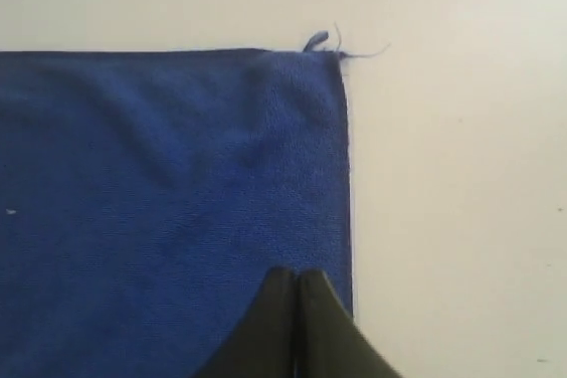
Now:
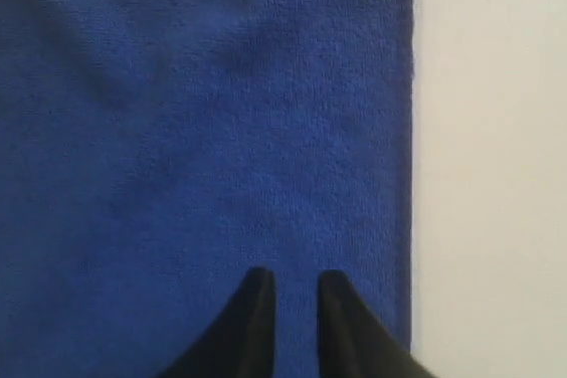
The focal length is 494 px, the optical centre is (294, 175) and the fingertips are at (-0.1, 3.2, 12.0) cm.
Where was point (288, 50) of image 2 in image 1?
[276, 154]
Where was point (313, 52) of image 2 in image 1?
[291, 156]
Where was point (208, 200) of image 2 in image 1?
[225, 244]
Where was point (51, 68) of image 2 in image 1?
[126, 162]
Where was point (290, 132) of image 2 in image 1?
[277, 201]
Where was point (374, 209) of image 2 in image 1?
[329, 248]
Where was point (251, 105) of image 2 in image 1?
[254, 185]
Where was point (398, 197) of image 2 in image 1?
[343, 241]
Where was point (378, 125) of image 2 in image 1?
[330, 197]
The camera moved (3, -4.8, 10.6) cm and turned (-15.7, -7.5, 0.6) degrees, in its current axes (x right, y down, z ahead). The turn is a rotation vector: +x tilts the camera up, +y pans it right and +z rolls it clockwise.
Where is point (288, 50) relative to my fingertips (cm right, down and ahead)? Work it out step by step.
In image 1: (276, 154)
Lens distortion: small
Corrected for the turn = (276, 154) rotated by (15.7, 7.5, -0.6) degrees = (341, 12)
Disparity in x = 341 - 288 = 53 px
Pixels from centre = 341 - 294 = 47 px
Depth = (focal length × move right - pixels from centre × move ahead) / disparity = (494 × 3 - 47 × 10.6) / 53 = (1482 - 498.2) / 53 = 983.8 / 53 = 18.6 cm
Right of the camera = (x - centre x) × depth / focal length = (288 - 294) × 18.6 / 494 = -0.2 cm
Down from the camera = (y - centre y) × depth / focal length = (50 - 175) × 18.6 / 494 = -4.7 cm
From the fingertips = (right, down, depth) - fingertips = (-0.2, -4.7, 18.6) - (-0.1, 3.2, 12.0) = (-0.1, -7.9, 6.6) cm
Between the fingers? no
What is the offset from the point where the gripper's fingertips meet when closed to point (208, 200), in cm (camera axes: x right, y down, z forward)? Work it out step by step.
In image 1: (225, 244)
Lens distortion: small
Corrected for the turn = (225, 244) rotated by (15.7, 7.5, -0.6) degrees = (291, 108)
Disparity in y = 108 - 200 = -92 px
Pixels from centre = 108 - 175 = -67 px
Depth = (focal length × move down - pixels from centre × move ahead) / disparity = (494 × (-4.8) - (-67) × 10.6) / (-92) = (-2371.2 - (-710.2)) / (-92) = -1661 / (-92) = 18.1 cm
Right of the camera = (x - centre x) × depth / focal length = (208 - 294) × 18.1 / 494 = -3.2 cm
Down from the camera = (y - centre y) × depth / focal length = (200 - 175) × 18.1 / 494 = 0.9 cm
From the fingertips = (right, down, depth) - fingertips = (-3.2, 0.9, 18.1) - (-0.1, 3.2, 12.0) = (-3.1, -2.3, 6.1) cm
Between the fingers? no
